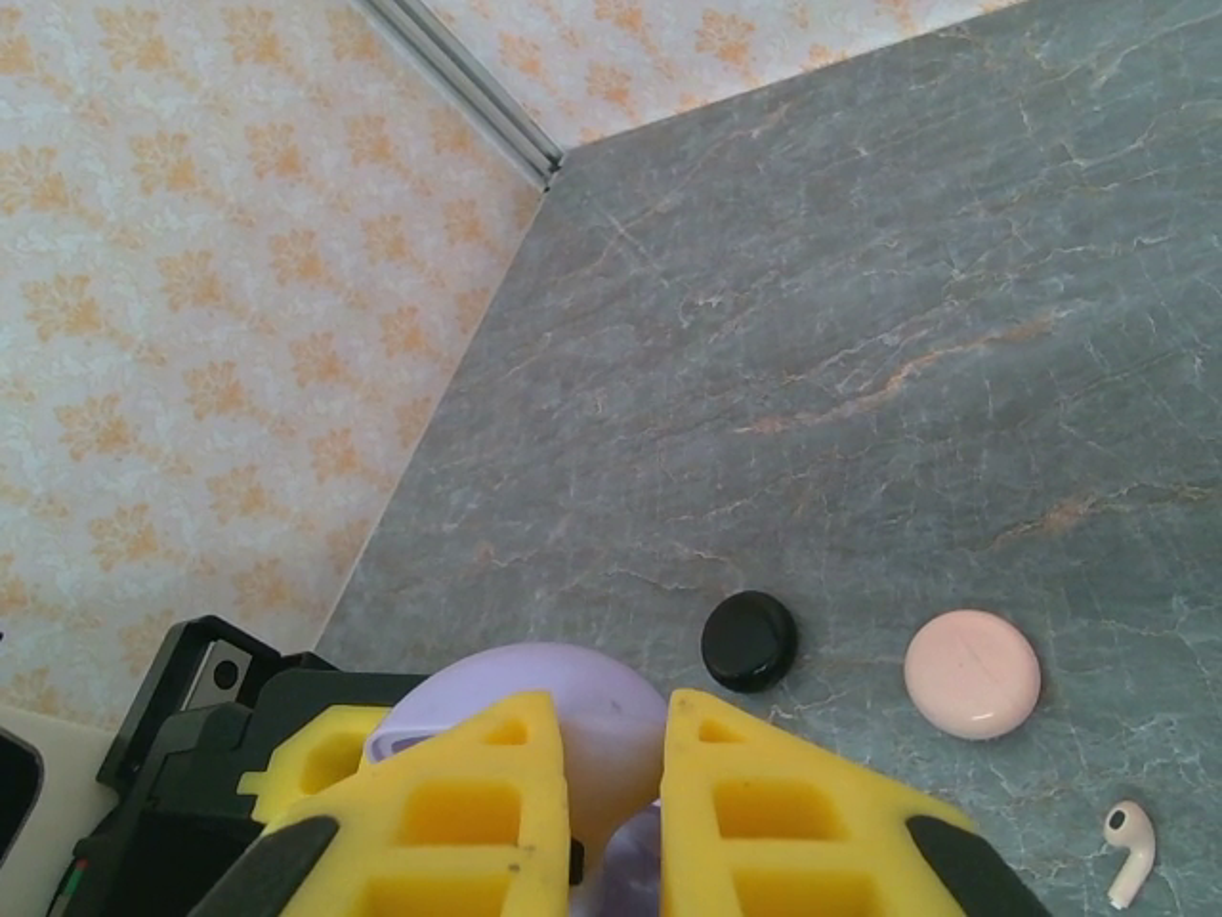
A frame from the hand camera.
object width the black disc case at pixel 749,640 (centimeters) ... 4.7
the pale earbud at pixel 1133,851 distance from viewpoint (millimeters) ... 243
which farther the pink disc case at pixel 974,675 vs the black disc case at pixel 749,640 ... black disc case
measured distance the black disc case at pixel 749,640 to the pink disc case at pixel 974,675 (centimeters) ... 10.2
